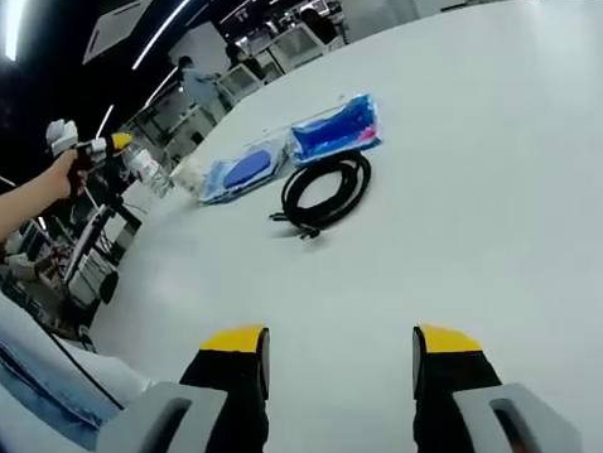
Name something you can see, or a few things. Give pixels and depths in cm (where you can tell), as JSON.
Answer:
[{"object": "paper cup", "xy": [186, 174], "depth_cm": 48.8}, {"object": "black cable", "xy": [324, 189]}]

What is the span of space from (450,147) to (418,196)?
0.069m

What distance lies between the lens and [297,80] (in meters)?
0.790

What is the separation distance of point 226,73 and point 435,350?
131.71 inches

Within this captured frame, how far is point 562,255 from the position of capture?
107 millimetres

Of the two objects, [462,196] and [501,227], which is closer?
[501,227]

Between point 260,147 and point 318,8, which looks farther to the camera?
point 318,8

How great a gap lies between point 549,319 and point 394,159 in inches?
8.47

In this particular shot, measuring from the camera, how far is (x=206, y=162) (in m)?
0.727

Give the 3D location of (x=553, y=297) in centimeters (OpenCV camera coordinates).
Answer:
(14.5, 4.6, 10.0)

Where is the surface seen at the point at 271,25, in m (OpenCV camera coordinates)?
(-0.496, -2.677, 2.846)

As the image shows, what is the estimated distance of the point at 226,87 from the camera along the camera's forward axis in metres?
2.863

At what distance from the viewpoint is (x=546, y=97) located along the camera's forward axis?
0.174 metres

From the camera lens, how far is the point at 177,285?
367 millimetres

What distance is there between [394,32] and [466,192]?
770mm

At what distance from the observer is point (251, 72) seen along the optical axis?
260.9 cm

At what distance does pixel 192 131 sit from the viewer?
15.061 feet

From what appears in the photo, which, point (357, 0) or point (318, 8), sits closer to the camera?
point (357, 0)
